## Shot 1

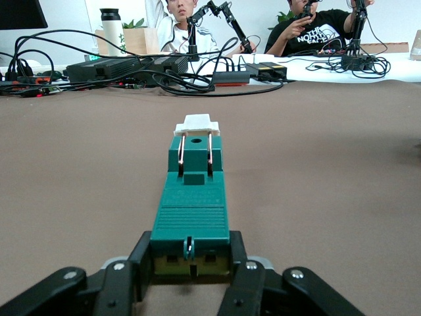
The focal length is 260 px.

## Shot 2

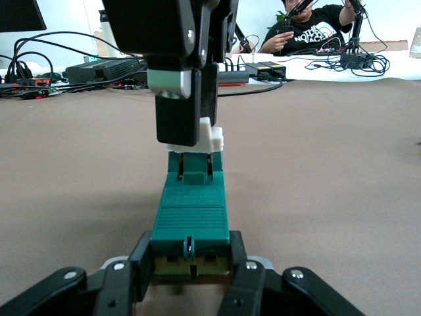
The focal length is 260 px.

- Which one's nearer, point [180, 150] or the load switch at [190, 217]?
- I'd say the load switch at [190, 217].
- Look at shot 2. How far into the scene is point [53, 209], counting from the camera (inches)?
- Depth: 8.5 inches.
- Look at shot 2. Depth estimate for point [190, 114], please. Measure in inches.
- Maybe 5.8 inches.
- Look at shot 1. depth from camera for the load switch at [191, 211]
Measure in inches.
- About 6.1 inches from the camera.
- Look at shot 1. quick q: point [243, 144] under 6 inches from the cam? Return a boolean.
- false
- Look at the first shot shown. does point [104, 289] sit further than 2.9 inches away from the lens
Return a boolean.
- true
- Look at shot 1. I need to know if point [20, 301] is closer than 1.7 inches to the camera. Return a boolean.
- false
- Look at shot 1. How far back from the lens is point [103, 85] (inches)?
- 24.9 inches.
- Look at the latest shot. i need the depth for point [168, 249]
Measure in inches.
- Somewhere near 5.4 inches.
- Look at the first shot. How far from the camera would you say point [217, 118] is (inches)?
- About 16.1 inches from the camera.
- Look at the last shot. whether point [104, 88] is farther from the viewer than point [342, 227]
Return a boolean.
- true
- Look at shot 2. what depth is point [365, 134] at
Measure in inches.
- It's 12.7 inches away.
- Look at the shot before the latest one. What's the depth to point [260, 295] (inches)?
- Roughly 3.5 inches from the viewpoint.
